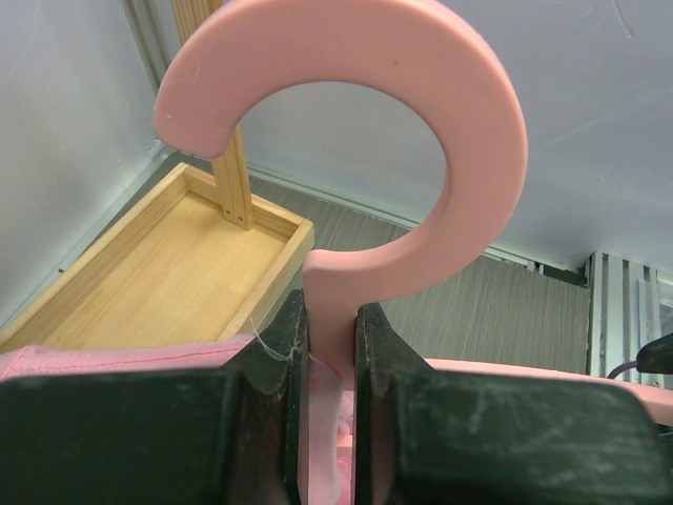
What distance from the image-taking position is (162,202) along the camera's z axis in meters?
0.611

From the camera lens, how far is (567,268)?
0.642 metres

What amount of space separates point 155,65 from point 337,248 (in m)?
0.397

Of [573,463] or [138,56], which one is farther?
[138,56]

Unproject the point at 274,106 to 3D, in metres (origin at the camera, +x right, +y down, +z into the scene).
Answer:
(-0.096, -0.227, 0.635)

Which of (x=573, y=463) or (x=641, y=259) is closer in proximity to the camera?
(x=573, y=463)

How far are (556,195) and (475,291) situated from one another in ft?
0.575

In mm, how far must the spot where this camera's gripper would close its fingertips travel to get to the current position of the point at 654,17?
448

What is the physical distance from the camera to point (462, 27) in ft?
0.214

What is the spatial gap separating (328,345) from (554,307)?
1.793 feet

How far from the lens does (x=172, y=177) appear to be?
0.614 meters

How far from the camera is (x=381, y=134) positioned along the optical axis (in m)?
0.601

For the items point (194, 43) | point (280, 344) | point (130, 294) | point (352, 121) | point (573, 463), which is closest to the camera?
point (573, 463)

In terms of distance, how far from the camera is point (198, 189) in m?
0.637

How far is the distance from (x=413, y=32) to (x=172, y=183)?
60.9 centimetres

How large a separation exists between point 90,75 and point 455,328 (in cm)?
59.6

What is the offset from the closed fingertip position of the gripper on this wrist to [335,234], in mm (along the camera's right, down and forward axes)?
(1, -47, 480)

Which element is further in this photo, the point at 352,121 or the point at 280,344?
the point at 352,121

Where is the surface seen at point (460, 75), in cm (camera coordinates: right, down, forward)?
(2.1, -3.0, 6.9)

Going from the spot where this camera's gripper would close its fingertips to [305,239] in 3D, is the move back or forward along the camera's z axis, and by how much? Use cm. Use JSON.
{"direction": "forward", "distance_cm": 42.0}

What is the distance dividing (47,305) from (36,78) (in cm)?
27.0

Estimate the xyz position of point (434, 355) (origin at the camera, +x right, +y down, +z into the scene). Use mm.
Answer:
(126, 130, 532)

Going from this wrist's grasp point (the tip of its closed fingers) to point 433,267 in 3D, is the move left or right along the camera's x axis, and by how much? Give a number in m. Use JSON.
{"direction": "right", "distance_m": 0.026}

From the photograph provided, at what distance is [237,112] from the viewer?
0.263ft

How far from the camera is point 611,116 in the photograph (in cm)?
46.4

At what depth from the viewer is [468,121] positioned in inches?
2.95

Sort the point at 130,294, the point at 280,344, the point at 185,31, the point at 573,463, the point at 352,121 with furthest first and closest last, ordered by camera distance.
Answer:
the point at 352,121 > the point at 130,294 > the point at 185,31 > the point at 280,344 > the point at 573,463
